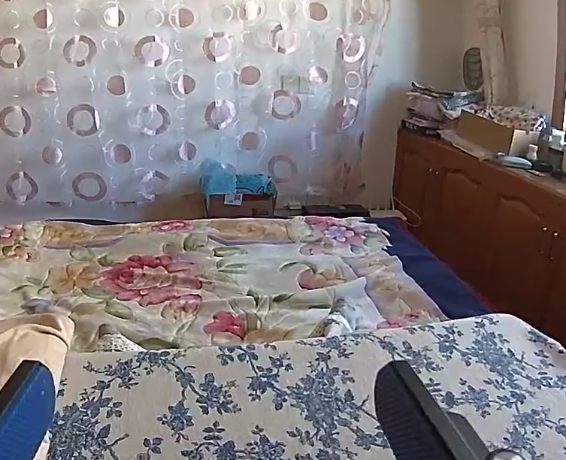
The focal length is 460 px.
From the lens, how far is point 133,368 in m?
0.409

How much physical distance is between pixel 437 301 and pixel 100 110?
5.052 feet

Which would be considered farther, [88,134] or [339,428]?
[88,134]

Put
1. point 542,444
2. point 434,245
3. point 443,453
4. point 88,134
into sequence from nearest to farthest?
1. point 443,453
2. point 542,444
3. point 88,134
4. point 434,245

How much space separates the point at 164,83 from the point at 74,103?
39.8cm

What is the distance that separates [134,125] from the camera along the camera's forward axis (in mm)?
1915

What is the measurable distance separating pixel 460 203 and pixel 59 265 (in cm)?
156.8

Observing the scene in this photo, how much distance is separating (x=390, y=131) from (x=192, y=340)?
1.732m

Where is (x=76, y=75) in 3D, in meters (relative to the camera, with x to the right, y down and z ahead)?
(-0.857, -0.670, 1.757)

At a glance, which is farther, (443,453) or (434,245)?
(434,245)

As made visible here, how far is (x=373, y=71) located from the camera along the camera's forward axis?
2.144 m

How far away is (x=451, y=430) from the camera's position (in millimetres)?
89

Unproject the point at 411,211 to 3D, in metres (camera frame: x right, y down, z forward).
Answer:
(0.641, -0.093, 2.251)

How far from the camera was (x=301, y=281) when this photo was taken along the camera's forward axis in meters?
1.182

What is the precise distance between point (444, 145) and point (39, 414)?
6.803 ft

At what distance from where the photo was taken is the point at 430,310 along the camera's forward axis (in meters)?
1.080

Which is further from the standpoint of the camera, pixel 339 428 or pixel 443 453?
pixel 339 428

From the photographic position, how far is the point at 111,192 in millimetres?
1978

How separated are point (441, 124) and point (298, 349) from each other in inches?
72.18

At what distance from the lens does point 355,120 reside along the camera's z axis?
219.3 centimetres

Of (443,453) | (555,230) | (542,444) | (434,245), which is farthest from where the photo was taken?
(434,245)

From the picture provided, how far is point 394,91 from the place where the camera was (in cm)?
222.3

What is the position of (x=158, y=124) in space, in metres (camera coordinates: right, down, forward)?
(-0.534, -0.468, 1.951)
